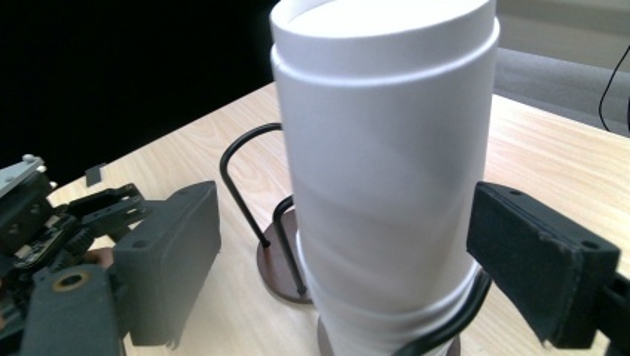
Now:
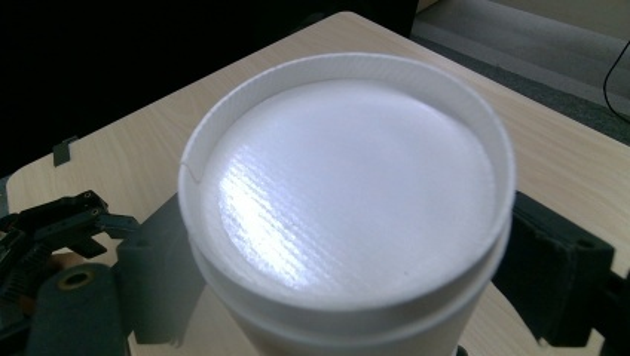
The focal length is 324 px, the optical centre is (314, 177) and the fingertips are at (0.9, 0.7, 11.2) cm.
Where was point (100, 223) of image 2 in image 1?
[141, 206]
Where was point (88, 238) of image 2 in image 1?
[126, 225]
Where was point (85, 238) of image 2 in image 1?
[125, 226]
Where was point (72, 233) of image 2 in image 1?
[115, 219]
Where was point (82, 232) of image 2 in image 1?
[123, 218]
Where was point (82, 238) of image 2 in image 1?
[122, 224]
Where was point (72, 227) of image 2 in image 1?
[116, 212]
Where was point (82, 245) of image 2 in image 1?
[121, 235]
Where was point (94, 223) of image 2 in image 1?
[136, 206]
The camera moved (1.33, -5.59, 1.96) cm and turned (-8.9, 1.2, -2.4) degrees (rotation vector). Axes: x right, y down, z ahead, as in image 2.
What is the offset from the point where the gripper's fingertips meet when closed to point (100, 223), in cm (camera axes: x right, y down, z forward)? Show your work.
Match in image 1: (141, 206)
Lens distortion: small
With the camera's turn undone = (141, 206) rotated by (8.9, -1.2, 2.4) degrees = (132, 148)
Disparity in y = 148 - 223 = -75 px
Pixels from centre = 148 - 177 = -29 px
Depth = (focal length * move down - pixels from centre * move ahead) / disparity = (324 * (-5.59) - (-29) * 1.96) / (-75) = (-1811.16 - (-56.84)) / (-75) = -1754.32 / (-75) = 23.4 cm
Right of the camera ≈ -15.7 cm
Down from the camera ≈ 3.3 cm
From the fingertips = (right, down, depth) - fingertips = (-15.7, 3.3, 23.4) - (0.9, 0.7, 11.2) = (-16.6, 2.6, 12.2) cm
If I closed now, would that point be between the fingertips? no
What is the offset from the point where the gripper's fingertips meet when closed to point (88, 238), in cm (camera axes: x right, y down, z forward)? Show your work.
Match in image 1: (126, 225)
Lens distortion: small
With the camera's turn undone = (126, 225) rotated by (8.9, -1.2, 2.4) degrees = (118, 167)
Disparity in y = 167 - 238 = -71 px
Pixels from centre = 167 - 177 = -10 px
Depth = (focal length * move down - pixels from centre * move ahead) / disparity = (324 * (-5.59) - (-10) * 1.96) / (-71) = (-1811.16 - (-19.6)) / (-71) = -1791.56 / (-71) = 25.2 cm
Right of the camera ≈ -17.8 cm
Down from the camera ≈ 4.8 cm
From the fingertips = (right, down, depth) - fingertips = (-17.8, 4.8, 25.2) - (0.9, 0.7, 11.2) = (-18.7, 4.1, 14.0) cm
If I closed now, would that point be between the fingertips? no
